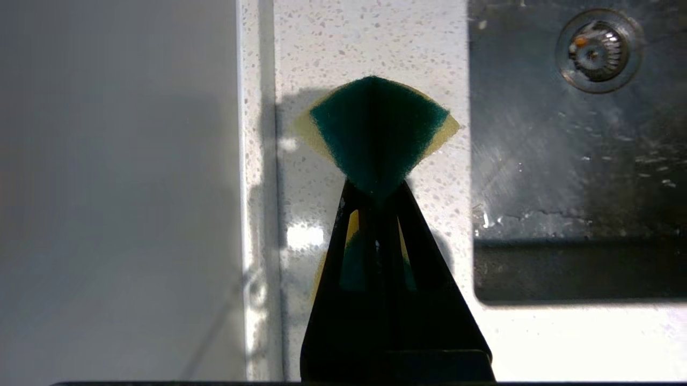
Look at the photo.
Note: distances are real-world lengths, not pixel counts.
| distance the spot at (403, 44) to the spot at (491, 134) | 9.1in |
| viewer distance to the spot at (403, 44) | 10.9in |
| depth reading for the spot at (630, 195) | 18.0in |
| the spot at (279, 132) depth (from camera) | 11.1in |
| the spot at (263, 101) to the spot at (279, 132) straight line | 1.5in |
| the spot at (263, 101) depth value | 9.8in |
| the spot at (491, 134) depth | 17.8in |
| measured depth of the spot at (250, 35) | 9.6in |
